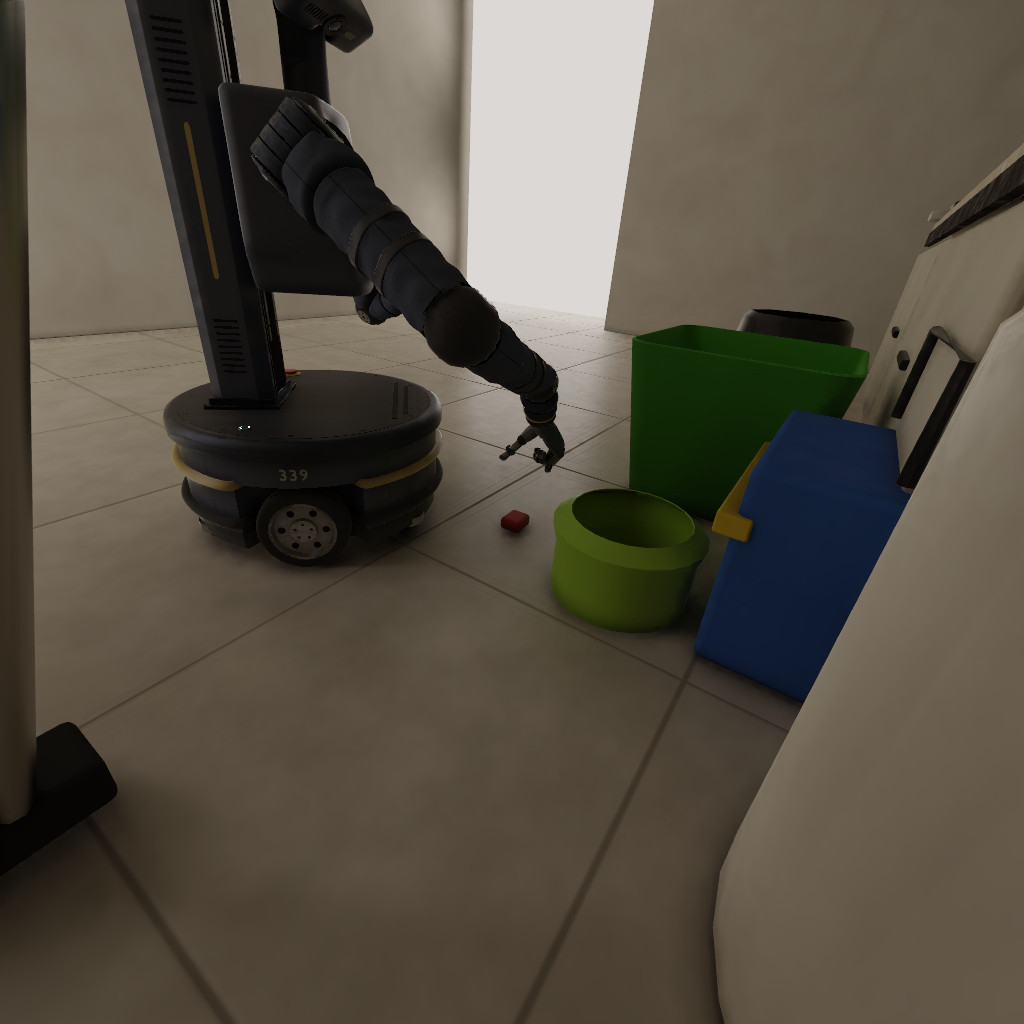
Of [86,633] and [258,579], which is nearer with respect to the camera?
[86,633]

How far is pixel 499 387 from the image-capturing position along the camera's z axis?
7.277ft

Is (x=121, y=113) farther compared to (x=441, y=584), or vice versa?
(x=121, y=113)

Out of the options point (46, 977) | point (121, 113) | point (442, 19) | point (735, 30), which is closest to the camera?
point (46, 977)

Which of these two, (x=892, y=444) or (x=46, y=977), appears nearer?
(x=46, y=977)

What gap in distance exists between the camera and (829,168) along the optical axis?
293.2cm

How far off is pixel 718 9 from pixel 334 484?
3963 mm

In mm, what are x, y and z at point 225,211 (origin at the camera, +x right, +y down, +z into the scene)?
(-460, -483, 785)

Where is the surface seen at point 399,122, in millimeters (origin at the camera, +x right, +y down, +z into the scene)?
(-833, -2885, 3620)

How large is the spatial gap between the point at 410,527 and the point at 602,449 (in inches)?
31.62

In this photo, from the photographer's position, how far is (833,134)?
2.869m

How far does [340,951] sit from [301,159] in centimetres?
84.6

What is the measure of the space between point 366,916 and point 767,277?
12.862 ft

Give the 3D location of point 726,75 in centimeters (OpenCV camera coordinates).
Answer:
(133.5, -271.6, 304.2)

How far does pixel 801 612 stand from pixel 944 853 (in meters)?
0.491

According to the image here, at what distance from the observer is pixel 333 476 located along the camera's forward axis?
0.860 metres

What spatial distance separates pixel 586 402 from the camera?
6.896ft

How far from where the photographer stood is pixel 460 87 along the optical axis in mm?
3969

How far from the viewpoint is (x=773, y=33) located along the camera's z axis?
2857mm

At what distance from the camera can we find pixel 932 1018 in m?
0.232

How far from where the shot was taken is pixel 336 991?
0.419m

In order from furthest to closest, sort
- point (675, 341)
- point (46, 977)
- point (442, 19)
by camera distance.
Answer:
1. point (442, 19)
2. point (675, 341)
3. point (46, 977)

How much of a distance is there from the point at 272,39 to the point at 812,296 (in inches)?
141.75
